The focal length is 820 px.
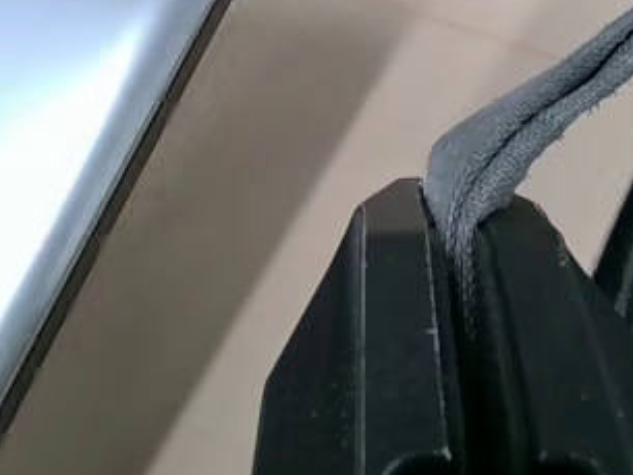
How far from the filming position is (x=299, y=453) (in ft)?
0.203

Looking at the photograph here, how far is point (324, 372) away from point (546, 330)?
1.8cm

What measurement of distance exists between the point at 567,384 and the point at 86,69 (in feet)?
0.490

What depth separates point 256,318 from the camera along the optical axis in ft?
0.833

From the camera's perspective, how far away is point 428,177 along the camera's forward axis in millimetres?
85

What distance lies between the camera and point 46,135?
0.586ft

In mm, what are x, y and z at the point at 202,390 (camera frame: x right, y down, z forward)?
(-33, 44, 245)

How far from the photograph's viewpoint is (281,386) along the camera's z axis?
0.219 feet

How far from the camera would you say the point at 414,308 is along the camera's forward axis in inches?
2.72

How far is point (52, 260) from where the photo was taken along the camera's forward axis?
173 mm

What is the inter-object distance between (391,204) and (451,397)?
0.023 m

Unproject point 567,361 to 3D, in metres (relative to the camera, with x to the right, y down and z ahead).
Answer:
(0.019, 0.010, 0.064)

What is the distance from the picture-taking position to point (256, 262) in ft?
0.870

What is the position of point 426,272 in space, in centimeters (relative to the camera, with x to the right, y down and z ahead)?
(1.0, 0.3, 7.2)

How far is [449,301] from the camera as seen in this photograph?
71mm

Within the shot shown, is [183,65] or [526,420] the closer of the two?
[526,420]

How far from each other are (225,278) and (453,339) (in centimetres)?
19.4

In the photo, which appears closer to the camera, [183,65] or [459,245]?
[459,245]
